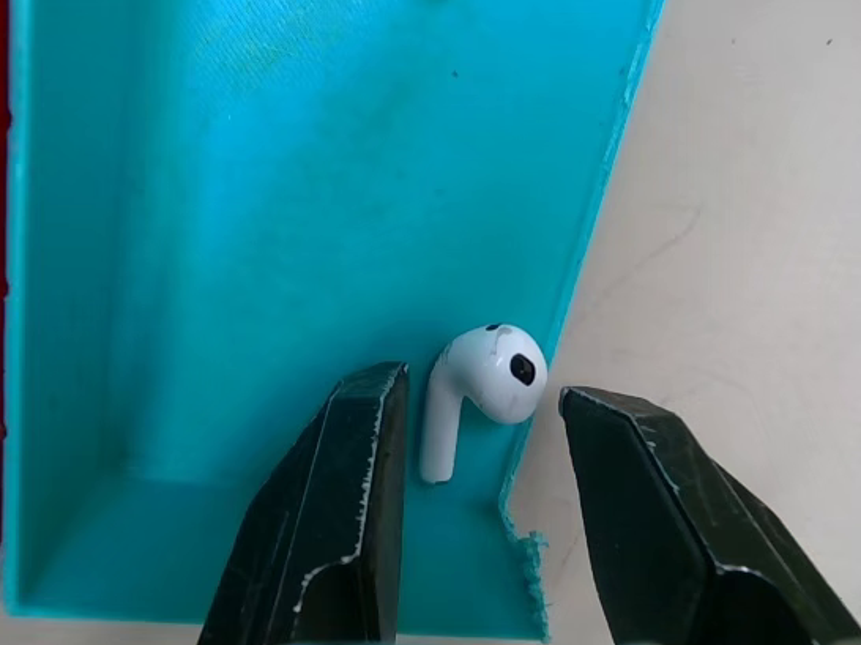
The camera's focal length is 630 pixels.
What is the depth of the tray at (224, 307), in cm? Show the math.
Real size ≈ 7.7 cm
Edges: (6, 304), (566, 313)
Size in the image = √((566 − 6)² + (313 − 304)²) = 560 px
Depth = focal length × real size ÷ size in the image = 630 × 7.7 ÷ 560 = 8.7 cm
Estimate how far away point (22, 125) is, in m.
0.061
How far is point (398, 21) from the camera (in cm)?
8.8
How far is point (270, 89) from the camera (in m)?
0.087
